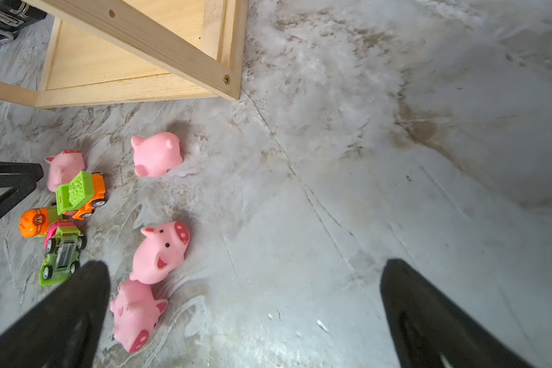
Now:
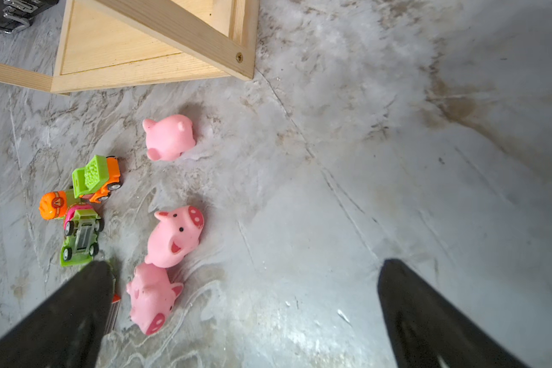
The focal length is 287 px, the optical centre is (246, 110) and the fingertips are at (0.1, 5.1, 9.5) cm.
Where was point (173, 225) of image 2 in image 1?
[160, 241]
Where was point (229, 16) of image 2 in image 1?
[218, 41]
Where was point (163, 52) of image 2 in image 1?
[153, 72]
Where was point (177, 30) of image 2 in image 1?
[169, 54]
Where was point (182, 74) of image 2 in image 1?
[171, 93]
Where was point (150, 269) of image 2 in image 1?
[135, 286]
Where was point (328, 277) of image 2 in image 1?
[308, 289]
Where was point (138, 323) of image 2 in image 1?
[121, 341]
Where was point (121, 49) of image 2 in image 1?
[110, 67]
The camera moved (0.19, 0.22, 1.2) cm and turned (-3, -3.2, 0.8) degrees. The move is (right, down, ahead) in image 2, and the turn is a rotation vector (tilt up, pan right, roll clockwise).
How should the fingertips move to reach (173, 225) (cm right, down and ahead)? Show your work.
In image 1: (160, 241)
Lens distortion: small
Without the rotation = (160, 241) rotated by (3, 3.2, -0.8) degrees = (181, 223)
Disparity in x = 181 - 173 = 8 px, too small to triangulate
Depth by eye ≈ 20.4 cm
Right of the camera ≈ -5.2 cm
Down from the camera ≈ 7.6 cm
Offset = (right, down, depth) - fingertips = (-5.2, 7.6, 20.4) - (0.1, 5.1, 9.5) = (-5.3, 2.5, 10.9) cm
Is that point where the fingertips would close? no
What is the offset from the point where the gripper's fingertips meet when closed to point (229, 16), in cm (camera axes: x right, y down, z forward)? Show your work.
In image 1: (218, 41)
Lens distortion: small
Without the rotation = (218, 41) rotated by (3, 3.2, -0.8) degrees = (233, 25)
Disparity in y = 25 - 16 = 9 px, too small to triangulate
Depth by eye ≈ 20.7 cm
Right of the camera ≈ -1.2 cm
Down from the camera ≈ -6.3 cm
Offset = (right, down, depth) - fingertips = (-1.2, -6.3, 20.7) - (0.1, 5.1, 9.5) = (-1.3, -11.4, 11.2) cm
Is that point where the fingertips would close? no
